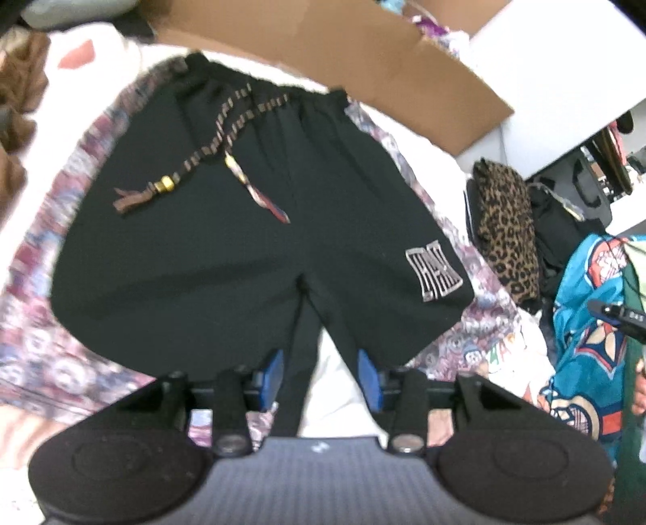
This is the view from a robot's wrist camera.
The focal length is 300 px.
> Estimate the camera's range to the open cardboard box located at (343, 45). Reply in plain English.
The distance between the lens and the open cardboard box located at (343, 45) is 16.5 inches.
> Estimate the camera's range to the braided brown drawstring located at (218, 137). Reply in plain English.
The distance between the lens and the braided brown drawstring located at (218, 137) is 12.1 inches.
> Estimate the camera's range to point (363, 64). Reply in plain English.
The distance between the lens and point (363, 64) is 17.1 inches.
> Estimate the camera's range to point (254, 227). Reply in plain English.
The distance between the lens and point (254, 227) is 11.4 inches.
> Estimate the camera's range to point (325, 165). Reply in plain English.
The distance between the lens and point (325, 165) is 13.6 inches.
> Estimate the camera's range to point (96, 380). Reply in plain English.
The distance between the lens and point (96, 380) is 7.1 inches.
